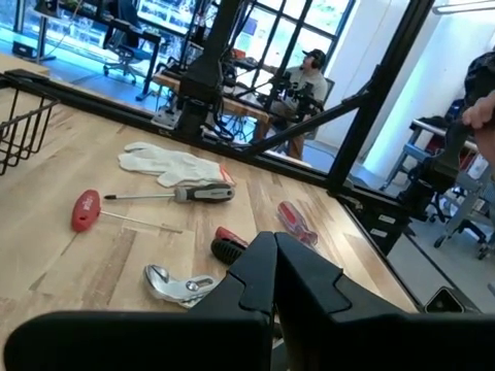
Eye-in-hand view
Which way should a wrist camera swing, right or left, to re-center its view from the grey-handled screwdriver located at (212, 194) to the red handle located at (87, 205)? -> left
If you cropped inward from the left edge of this photo, which would be cut off first, the red handle located at (87, 205) or the grey-handled screwdriver located at (212, 194)? -> the red handle
